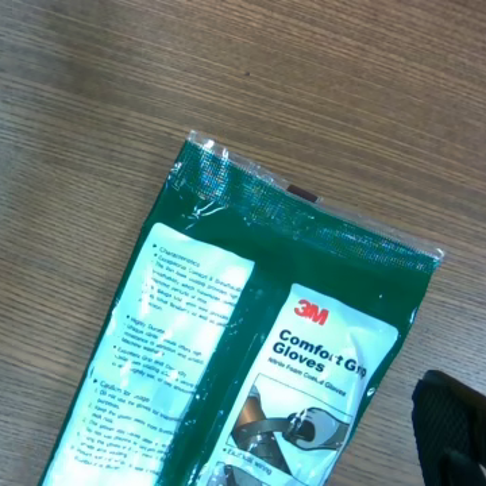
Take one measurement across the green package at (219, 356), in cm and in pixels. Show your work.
Actual span ≈ 13.3 cm
Opposite edges: (113, 305), (357, 423)
Span in the image = √((357 - 113)² + (423 - 305)²) = 271 px
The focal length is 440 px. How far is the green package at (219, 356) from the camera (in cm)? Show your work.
Distance = focal length × actual span / span in the image = 440 × 13.3 / 271 = 21.6 cm
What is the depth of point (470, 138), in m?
0.23
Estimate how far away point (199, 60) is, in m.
0.22
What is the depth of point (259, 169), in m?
0.22
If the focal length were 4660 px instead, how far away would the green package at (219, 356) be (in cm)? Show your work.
Distance = focal length × actual span / span in the image = 4660 × 13.3 / 271 = 228.7 cm
